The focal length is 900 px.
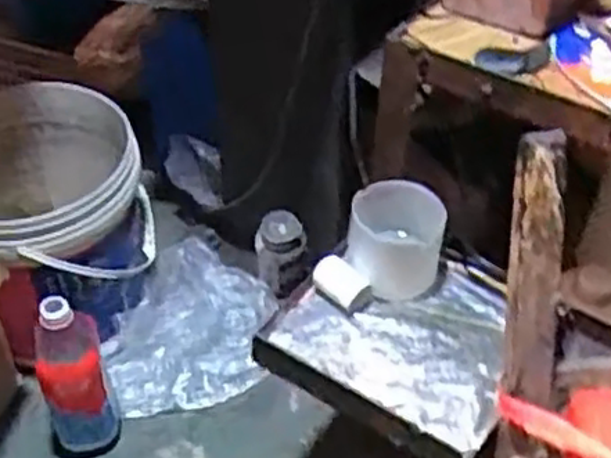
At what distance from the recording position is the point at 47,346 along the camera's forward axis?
0.897m

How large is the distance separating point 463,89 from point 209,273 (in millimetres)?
474

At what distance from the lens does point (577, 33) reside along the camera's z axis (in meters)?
0.793

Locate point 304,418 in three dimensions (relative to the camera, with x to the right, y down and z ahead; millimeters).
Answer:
(-3, 219, 1031)

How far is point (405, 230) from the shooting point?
0.846 meters

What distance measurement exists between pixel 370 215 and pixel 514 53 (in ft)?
0.633

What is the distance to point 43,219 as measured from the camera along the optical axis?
2.978ft

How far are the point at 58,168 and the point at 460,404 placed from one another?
0.588m

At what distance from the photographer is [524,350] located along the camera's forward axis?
2.206 ft

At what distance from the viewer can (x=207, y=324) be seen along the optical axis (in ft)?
3.617

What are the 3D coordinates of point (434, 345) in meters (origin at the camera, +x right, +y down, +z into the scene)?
(0.116, 0.106, 0.816)

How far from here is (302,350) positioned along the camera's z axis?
804mm

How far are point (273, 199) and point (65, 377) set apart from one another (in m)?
0.325

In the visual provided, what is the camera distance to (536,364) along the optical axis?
68.8cm

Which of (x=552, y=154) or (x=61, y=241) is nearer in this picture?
(x=552, y=154)

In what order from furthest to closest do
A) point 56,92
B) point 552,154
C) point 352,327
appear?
1. point 56,92
2. point 352,327
3. point 552,154

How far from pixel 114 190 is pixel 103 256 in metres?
0.079

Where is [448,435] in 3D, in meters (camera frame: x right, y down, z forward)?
(0.118, 0.172, 0.747)

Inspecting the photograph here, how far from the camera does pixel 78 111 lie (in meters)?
1.050

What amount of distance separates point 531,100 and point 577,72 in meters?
0.049

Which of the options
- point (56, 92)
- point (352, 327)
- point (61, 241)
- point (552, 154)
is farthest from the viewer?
point (56, 92)

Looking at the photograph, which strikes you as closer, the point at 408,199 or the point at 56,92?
the point at 408,199
